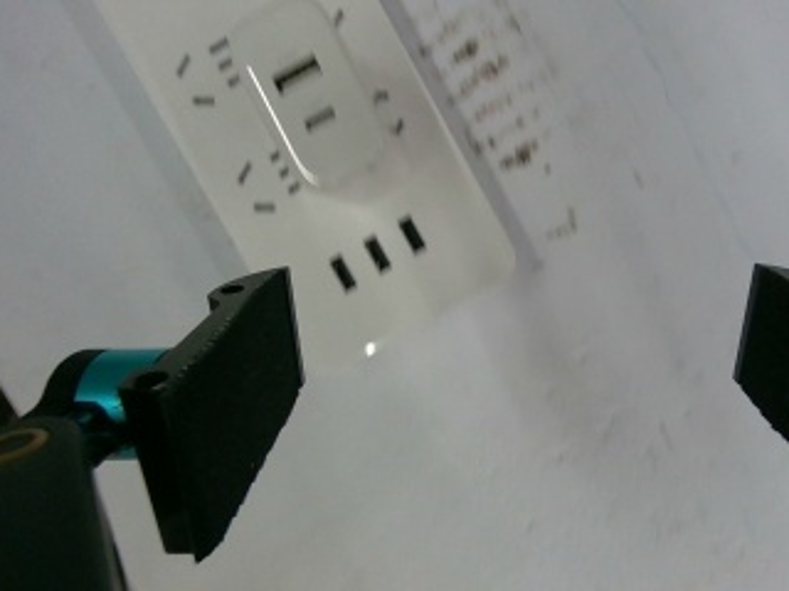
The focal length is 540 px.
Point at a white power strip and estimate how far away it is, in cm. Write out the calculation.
Location: (326, 153)
Opposite edges: (208, 193), (415, 74)
Apparent span = √((415 - 208)² + (193 - 74)²) = 239 px
Physical span ≈ 8.3 cm
Depth = focal length × physical span / apparent span = 540 × 8.3 / 239 = 18.8 cm
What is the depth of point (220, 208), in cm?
18.8
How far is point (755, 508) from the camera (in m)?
0.222
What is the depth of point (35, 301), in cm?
22.2
